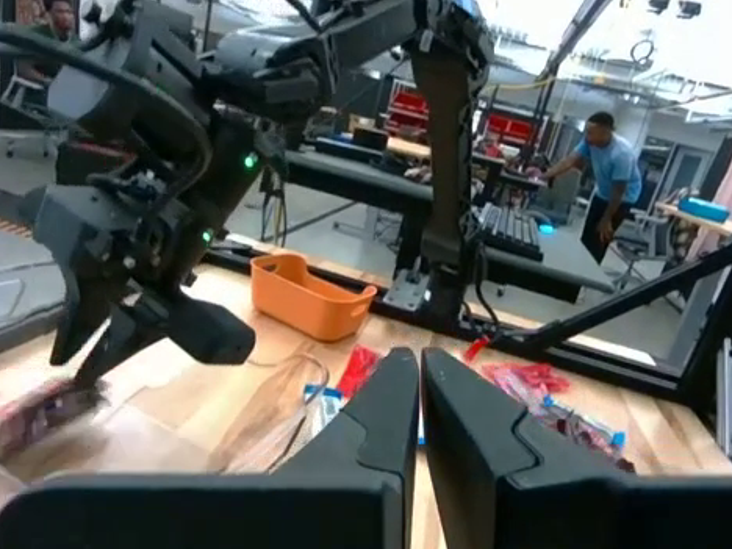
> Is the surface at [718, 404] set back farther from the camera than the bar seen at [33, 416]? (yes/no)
yes
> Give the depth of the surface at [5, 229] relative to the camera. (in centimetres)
From where the picture was taken, the surface at [5, 229] is about 312.7 centimetres away.
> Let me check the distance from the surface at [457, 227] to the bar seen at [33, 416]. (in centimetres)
distance from the surface at [457, 227] to the bar seen at [33, 416] is roughly 48.7 centimetres
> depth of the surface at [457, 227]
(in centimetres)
The surface at [457, 227] lies at roughly 65.1 centimetres from the camera.
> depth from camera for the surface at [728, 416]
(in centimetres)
In camera coordinates, the surface at [728, 416] has a depth of 60.7 centimetres.
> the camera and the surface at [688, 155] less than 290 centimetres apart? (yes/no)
no
